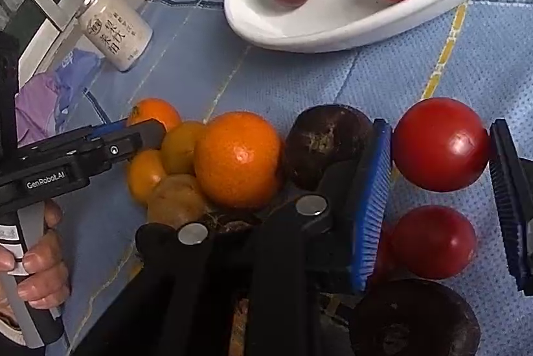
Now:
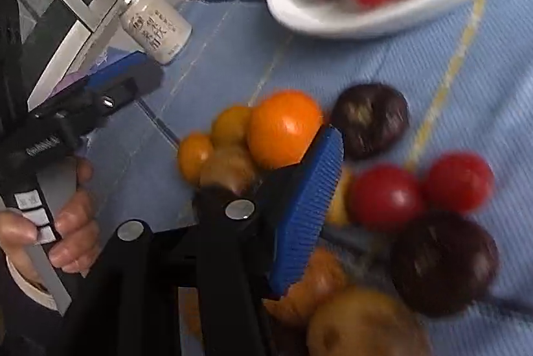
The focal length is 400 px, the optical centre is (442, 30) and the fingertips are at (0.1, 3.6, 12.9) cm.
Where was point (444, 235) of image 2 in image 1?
[414, 305]
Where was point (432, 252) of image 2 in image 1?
[400, 327]
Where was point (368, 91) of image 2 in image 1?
[330, 114]
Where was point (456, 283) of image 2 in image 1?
out of view
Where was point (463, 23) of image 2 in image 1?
[441, 36]
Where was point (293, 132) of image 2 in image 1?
[244, 161]
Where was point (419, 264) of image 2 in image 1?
[387, 342]
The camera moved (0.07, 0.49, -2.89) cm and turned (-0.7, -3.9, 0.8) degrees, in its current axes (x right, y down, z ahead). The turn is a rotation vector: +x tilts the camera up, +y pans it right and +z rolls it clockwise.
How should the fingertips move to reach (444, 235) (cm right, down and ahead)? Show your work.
Same point in image 1: (414, 305)
Lens distortion: too large to triangulate
Estimated depth: about 13.3 cm
Right of the camera: about 0.1 cm
Down from the camera: about 7.5 cm
From the fingertips = (right, down, depth) - fingertips = (0.1, 7.5, 13.3) - (0.1, 3.6, 12.9) = (0.0, 3.9, 0.4) cm
Is that point where the fingertips would close? no
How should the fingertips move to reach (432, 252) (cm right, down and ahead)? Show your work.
Same point in image 1: (400, 327)
Lens distortion: too large to triangulate
Estimated depth: about 13.0 cm
Right of the camera: about -0.4 cm
Down from the camera: about 8.1 cm
From the fingertips = (right, down, depth) - fingertips = (-0.4, 8.1, 13.0) - (0.1, 3.6, 12.9) = (-0.5, 4.5, 0.1) cm
Is that point where the fingertips would close? no
